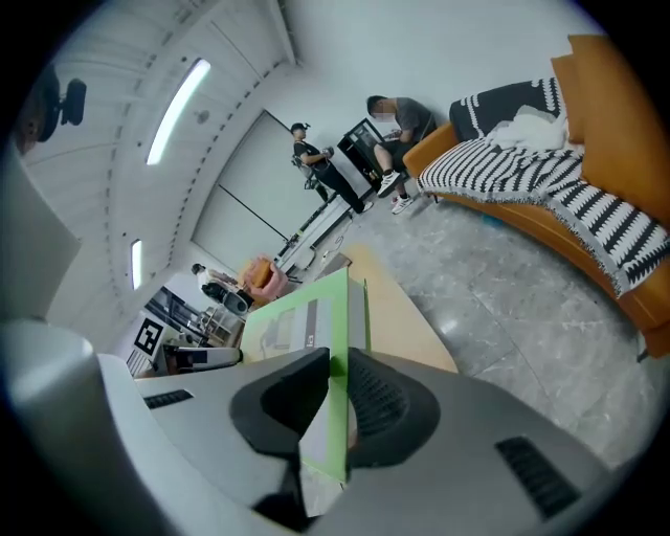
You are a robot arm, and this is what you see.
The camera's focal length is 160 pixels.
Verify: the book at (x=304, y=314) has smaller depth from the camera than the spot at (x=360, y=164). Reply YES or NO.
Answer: YES
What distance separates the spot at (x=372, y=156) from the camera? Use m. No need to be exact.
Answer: ~2.0 m
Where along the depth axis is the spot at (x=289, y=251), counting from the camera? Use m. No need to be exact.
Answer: ~3.6 m
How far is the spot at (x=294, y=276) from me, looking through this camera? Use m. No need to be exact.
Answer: ~3.3 m
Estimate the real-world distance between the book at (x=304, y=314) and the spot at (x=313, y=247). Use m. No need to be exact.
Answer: ~3.5 m
